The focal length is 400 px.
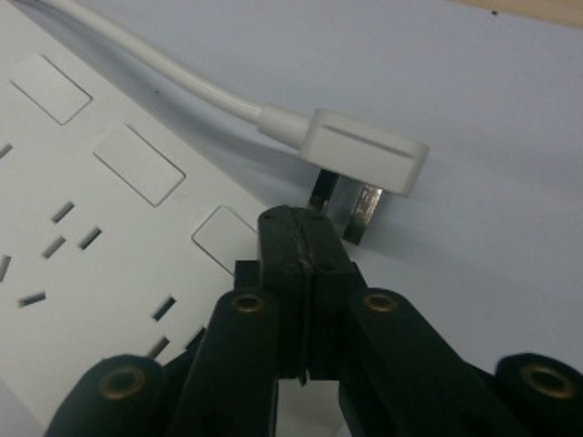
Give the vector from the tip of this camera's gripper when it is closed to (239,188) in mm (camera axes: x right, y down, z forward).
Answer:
(-14, -15, 3)

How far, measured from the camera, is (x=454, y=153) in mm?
151

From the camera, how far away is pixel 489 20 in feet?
0.560

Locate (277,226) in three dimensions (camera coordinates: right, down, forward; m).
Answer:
(-0.003, 0.002, 0.091)

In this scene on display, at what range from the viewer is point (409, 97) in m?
0.158

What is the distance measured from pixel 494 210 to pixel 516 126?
0.117 ft

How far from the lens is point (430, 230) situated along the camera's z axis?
0.462 feet

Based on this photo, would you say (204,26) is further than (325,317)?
Yes

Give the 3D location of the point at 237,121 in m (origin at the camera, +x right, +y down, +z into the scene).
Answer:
(-0.021, -0.038, 0.152)

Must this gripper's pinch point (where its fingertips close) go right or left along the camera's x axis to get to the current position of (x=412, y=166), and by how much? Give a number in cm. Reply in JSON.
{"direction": "right", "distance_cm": 3.5}

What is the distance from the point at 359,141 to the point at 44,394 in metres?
0.107

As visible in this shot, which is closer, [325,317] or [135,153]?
[325,317]

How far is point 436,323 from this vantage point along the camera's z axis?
0.131 m

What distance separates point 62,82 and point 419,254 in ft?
0.440

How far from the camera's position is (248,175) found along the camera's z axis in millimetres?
146

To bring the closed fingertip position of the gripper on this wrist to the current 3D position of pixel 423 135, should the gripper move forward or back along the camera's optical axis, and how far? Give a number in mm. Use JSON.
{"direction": "forward", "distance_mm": 41}

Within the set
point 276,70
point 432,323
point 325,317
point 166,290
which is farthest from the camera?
point 276,70

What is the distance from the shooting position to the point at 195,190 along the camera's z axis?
4.54 inches

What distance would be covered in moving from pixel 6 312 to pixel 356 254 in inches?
4.21

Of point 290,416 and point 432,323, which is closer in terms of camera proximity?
point 290,416

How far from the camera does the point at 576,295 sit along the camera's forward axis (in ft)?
0.447

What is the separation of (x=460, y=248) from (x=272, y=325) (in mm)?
95

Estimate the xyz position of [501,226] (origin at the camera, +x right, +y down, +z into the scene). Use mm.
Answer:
(72, 3, 143)

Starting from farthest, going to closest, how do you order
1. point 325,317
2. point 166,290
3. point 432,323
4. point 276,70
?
point 276,70 → point 432,323 → point 166,290 → point 325,317

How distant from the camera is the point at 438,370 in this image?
2.27 inches

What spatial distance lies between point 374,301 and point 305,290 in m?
0.013

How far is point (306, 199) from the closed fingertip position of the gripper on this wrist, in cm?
3.5
